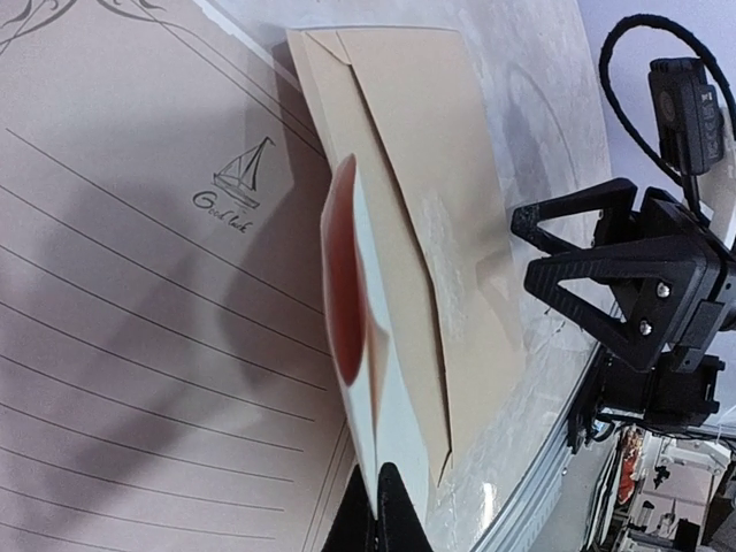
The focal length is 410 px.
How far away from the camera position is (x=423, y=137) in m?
0.17

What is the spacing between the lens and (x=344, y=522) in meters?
0.07

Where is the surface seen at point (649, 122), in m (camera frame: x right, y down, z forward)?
(0.379, -0.209, 0.432)

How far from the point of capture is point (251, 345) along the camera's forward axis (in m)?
0.12

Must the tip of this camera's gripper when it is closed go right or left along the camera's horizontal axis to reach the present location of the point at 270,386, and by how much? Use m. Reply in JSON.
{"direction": "left", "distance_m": 0.033}

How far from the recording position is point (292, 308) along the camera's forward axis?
0.13 metres

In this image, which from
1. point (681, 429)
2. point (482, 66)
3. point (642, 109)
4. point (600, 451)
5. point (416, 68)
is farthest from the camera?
point (600, 451)

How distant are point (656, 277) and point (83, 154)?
0.674 ft

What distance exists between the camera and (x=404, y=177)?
0.16 metres

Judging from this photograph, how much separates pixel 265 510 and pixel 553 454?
33.0 centimetres

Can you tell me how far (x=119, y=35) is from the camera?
8.1 cm

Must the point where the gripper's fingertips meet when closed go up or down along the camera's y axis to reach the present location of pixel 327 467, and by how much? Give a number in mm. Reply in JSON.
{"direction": "down", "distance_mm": 22}

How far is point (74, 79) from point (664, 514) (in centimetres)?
429.7

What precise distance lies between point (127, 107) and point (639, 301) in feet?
0.68

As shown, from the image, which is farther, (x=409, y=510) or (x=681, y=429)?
(x=681, y=429)

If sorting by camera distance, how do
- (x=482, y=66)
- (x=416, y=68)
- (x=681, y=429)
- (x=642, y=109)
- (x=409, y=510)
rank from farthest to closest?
(x=642, y=109) → (x=681, y=429) → (x=482, y=66) → (x=416, y=68) → (x=409, y=510)

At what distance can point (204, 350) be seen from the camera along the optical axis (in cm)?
10.8

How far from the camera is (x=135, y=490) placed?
9.2 cm

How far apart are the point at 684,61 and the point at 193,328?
0.705 ft

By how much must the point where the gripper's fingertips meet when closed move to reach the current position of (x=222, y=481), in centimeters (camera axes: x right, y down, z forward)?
(-4.8, 1.4, 1.8)

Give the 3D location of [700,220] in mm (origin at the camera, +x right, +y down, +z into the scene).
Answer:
(168, -29, 157)

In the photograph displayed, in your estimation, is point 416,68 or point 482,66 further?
point 482,66

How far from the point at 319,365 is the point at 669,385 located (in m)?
0.41

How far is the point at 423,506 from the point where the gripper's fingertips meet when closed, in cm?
12.3

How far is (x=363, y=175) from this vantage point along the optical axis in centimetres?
14.5

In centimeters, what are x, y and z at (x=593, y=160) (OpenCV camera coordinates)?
(23.9, -12.4, 37.5)

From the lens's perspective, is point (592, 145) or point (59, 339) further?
point (592, 145)
